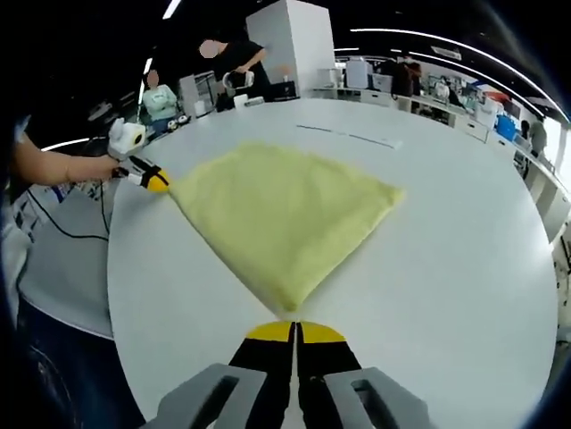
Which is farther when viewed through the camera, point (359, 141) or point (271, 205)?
point (359, 141)

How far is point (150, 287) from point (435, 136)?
2.461ft

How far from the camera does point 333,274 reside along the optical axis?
0.507 ft

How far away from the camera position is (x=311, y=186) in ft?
0.797

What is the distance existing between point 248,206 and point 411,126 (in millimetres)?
601

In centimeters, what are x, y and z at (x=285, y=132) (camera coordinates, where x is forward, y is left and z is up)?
(46.3, 2.0, 26.5)

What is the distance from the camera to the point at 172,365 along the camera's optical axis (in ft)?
0.349

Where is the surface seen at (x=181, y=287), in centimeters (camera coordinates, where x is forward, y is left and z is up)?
(16.2, 11.3, -5.7)

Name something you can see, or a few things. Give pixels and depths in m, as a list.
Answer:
- garment [281,219]: 0.208 m
- strip [350,135]: 0.405 m

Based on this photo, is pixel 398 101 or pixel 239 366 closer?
pixel 239 366

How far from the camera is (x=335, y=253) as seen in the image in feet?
0.538

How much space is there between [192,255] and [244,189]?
0.120 m

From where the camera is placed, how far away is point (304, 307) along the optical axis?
0.137 metres

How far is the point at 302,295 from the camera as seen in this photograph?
14.2cm

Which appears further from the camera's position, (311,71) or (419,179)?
(311,71)

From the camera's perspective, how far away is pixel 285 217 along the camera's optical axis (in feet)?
0.685

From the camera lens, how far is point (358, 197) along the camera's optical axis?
0.216 metres
